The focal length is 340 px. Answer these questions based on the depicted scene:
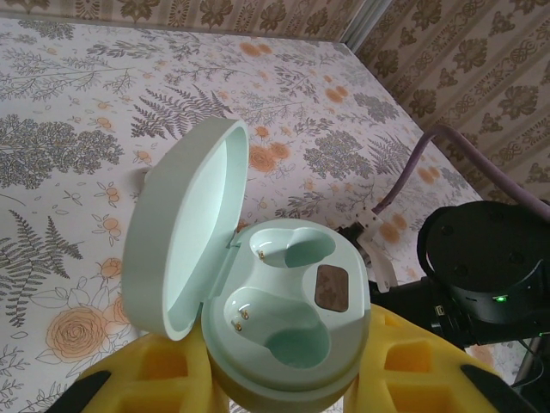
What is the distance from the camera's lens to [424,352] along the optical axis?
0.070m

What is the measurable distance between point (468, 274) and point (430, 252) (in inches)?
0.95

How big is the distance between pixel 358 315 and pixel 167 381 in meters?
0.044

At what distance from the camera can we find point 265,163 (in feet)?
1.507

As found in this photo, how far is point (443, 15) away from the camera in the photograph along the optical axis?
72.8 centimetres

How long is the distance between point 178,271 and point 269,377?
3.2 cm

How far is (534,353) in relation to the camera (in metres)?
0.490

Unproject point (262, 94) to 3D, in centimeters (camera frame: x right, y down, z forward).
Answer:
(-2.5, -18.5, 54.9)

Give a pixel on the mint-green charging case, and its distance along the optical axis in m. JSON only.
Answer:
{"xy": [284, 301], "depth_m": 0.082}

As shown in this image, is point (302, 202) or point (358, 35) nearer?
point (302, 202)

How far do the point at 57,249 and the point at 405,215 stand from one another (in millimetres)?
476

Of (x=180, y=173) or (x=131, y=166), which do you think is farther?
(x=131, y=166)

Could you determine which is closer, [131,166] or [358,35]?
[131,166]

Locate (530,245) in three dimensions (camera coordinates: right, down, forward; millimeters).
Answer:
(134, 20, 175)

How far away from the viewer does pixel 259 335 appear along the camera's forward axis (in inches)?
3.13

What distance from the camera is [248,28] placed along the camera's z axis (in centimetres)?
67.4

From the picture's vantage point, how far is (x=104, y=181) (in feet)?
1.101

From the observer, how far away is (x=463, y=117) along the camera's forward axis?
2.471 feet
